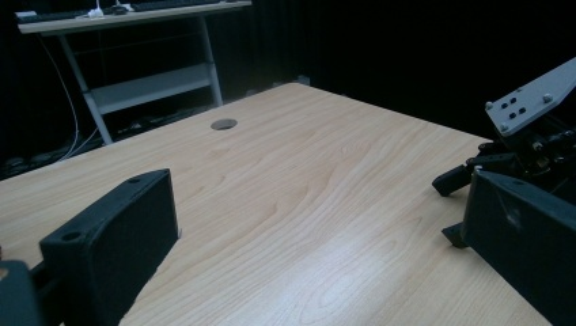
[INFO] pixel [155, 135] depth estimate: 1.8 feet
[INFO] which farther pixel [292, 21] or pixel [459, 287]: pixel [292, 21]
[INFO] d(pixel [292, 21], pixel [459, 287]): 8.4 feet
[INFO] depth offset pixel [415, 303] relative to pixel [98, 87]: -4.8 feet
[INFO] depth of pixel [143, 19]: 4.3 feet
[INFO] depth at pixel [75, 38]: 5.1 feet
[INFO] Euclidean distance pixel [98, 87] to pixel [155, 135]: 4.9 feet
